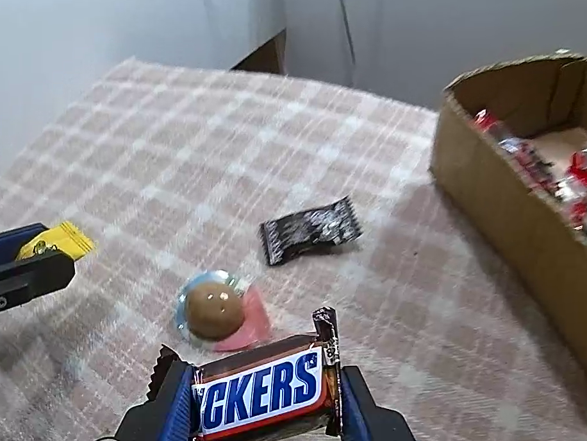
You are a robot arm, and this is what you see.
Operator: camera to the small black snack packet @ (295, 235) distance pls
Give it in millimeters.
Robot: 202
